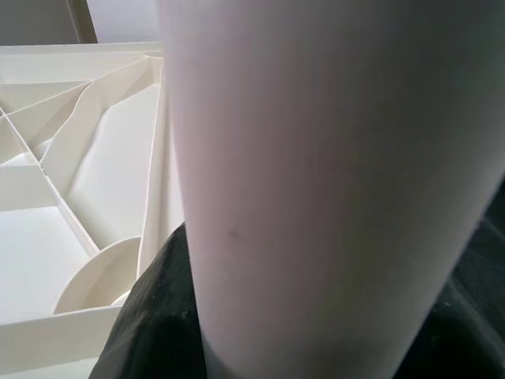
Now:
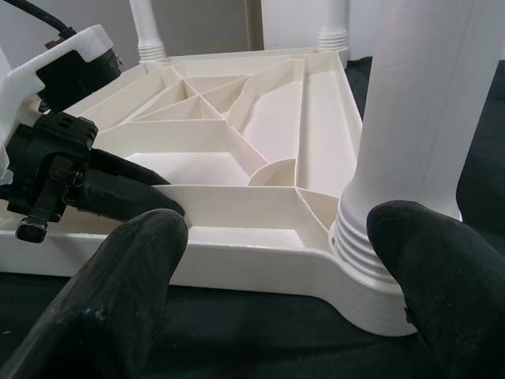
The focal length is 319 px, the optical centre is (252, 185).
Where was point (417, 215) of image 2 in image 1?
on the gripper
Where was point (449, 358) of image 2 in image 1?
on the gripper
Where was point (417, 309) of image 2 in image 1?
on the gripper
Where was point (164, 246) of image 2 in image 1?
on the gripper
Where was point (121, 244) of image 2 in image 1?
on the gripper
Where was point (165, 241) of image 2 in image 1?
on the gripper
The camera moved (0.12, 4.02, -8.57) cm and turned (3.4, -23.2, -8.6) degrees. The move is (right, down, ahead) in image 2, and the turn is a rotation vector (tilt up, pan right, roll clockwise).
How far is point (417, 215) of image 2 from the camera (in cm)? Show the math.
In image 1: it moves with the camera, so can't triangulate
Depth ≈ 8.2 cm
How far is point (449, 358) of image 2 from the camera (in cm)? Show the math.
In image 1: it moves with the camera, so can't triangulate
Depth ≈ 6.5 cm
